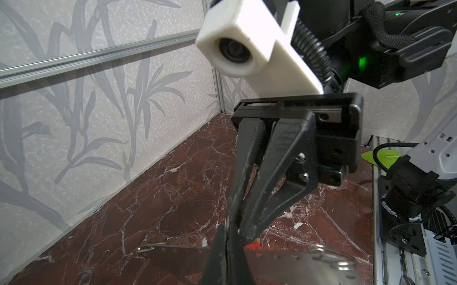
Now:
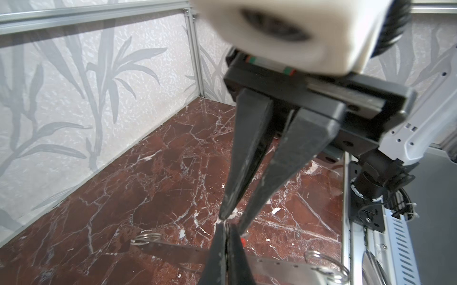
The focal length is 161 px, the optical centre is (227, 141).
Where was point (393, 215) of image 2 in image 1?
[435, 238]
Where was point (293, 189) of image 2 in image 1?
[316, 204]
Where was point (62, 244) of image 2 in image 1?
[100, 246]
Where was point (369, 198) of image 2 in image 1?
[403, 216]
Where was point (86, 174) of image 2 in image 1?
[120, 184]
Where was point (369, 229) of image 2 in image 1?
[407, 252]
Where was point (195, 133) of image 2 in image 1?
[216, 147]
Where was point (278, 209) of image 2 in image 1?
[301, 224]
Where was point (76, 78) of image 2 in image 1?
[118, 101]
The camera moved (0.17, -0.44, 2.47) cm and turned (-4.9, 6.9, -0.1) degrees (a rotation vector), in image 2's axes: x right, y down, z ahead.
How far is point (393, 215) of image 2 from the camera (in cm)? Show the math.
In image 1: (435, 238)
Lens distortion: small, but non-square pixels can throw off triangulation
Estimated depth ≈ 40.1 cm
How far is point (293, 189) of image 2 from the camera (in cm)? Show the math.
In image 1: (316, 204)
Lens distortion: small
With the camera's turn undone = (316, 204) rotated by (4.9, -6.9, 0.1) degrees = (290, 186)
Disparity in x = 290 - 293 = -3 px, too small to triangulate
Estimated depth ≈ 46.6 cm
